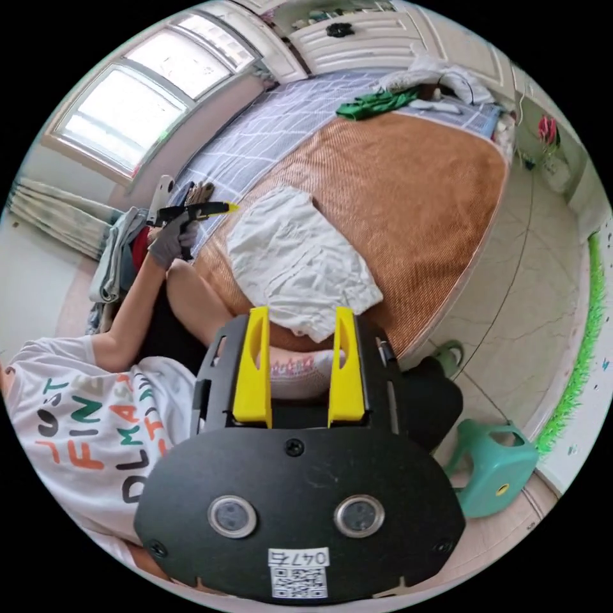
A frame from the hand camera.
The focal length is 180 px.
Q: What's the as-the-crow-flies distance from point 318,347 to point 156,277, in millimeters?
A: 491 millimeters.
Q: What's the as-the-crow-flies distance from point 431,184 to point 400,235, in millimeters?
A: 222 millimeters.
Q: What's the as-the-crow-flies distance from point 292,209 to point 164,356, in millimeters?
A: 572 millimeters.
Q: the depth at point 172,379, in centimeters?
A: 36.1 centimeters.
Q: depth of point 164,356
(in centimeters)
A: 40.9 centimeters.
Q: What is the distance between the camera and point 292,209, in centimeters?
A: 49.7 centimeters.
